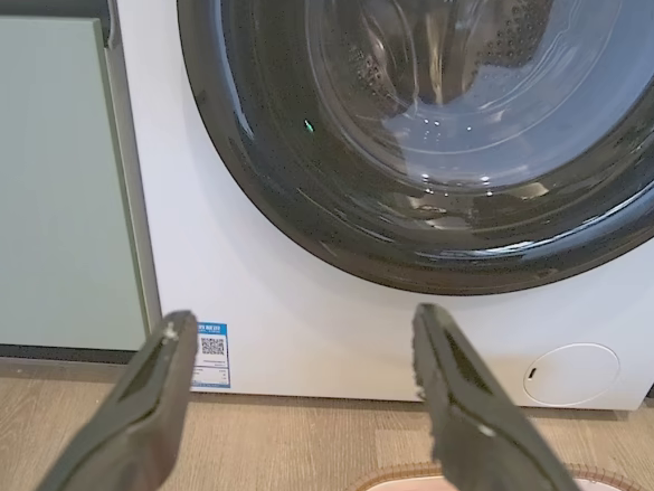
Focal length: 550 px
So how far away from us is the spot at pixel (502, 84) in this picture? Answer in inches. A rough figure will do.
19 in
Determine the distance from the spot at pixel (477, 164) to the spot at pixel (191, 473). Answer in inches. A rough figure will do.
18 in
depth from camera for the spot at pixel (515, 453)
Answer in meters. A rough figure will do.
0.07 m
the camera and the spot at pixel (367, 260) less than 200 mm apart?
no
